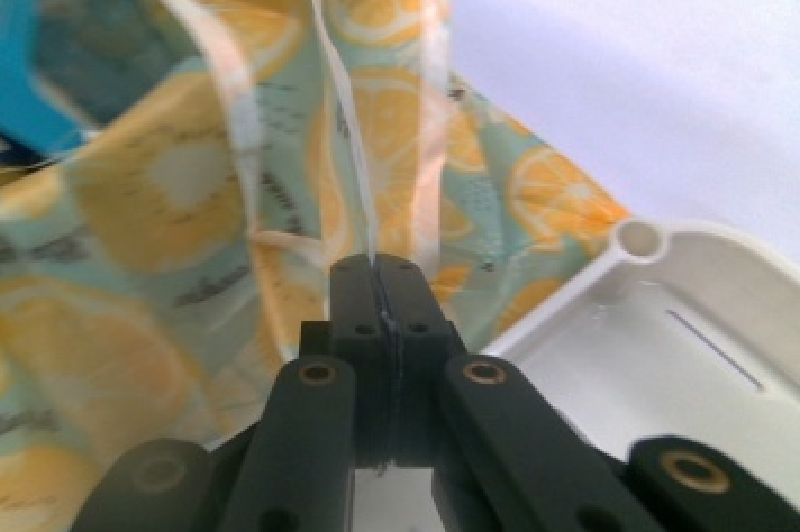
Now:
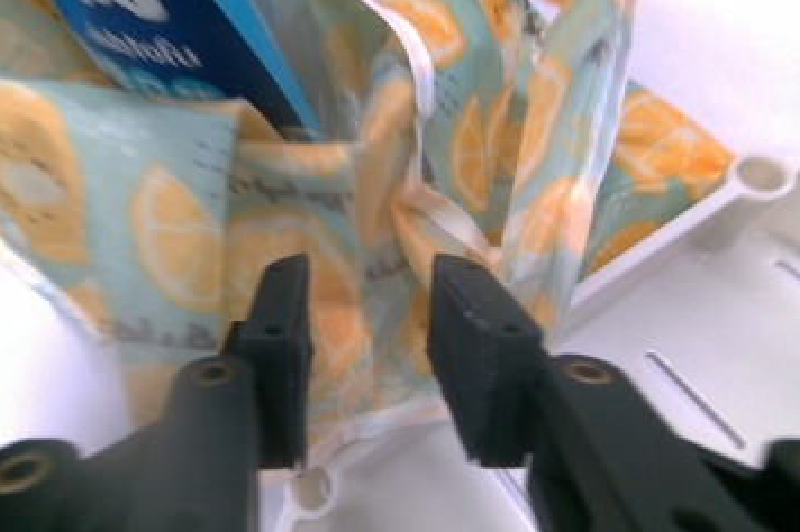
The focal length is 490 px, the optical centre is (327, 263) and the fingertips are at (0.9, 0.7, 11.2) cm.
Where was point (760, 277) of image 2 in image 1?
[653, 325]
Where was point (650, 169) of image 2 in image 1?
[547, 227]
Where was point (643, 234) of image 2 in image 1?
[546, 292]
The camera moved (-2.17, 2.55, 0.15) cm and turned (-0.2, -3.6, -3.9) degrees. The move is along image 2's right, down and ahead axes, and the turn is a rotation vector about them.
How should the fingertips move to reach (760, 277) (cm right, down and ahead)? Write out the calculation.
Match in image 1: (653, 325)
Lens distortion: small
Corrected for the turn = (653, 325) rotated by (0.2, 3.6, 3.9) degrees = (694, 350)
Disparity in y = 350 - 277 = 73 px
Pixels from centre = 350 - 263 = 87 px
Depth = (focal length * move down - pixels from centre * move ahead) / disparity = (490 * 2.55 - 87 * 0.15) / 73 = (1249.5 - 13.05) / 73 = 1236.45 / 73 = 16.9 cm
Right of the camera ≈ 15.1 cm
Down from the camera ≈ 0.5 cm
Offset = (right, down, depth) - fingertips = (15.1, 0.5, 16.9) - (0.9, 0.7, 11.2) = (14.2, -0.2, 5.7) cm
Would the fingertips close on that exact spot? no
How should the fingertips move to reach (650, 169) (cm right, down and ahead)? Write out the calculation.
Match in image 1: (547, 227)
Lens distortion: small
Corrected for the turn = (547, 227) rotated by (0.2, 3.6, 3.9) degrees = (587, 241)
Disparity in y = 241 - 169 = 72 px
Pixels from centre = 241 - 263 = -22 px
Depth = (focal length * move down - pixels from centre * move ahead) / disparity = (490 * 2.55 - (-22) * 0.15) / 72 = (1249.5 - (-3.3)) / 72 = 1252.8 / 72 = 17.4 cm
Right of the camera = (x - centre x) * depth / focal length = (650 - 327) * 17.4 / 490 = 11.5 cm
Down from the camera = (y - centre y) * depth / focal length = (169 - 263) * 17.4 / 490 = -3.3 cm
Offset = (right, down, depth) - fingertips = (11.5, -3.3, 17.4) - (0.9, 0.7, 11.2) = (10.6, -4.0, 6.2) cm
Would the fingertips close on that exact spot? no
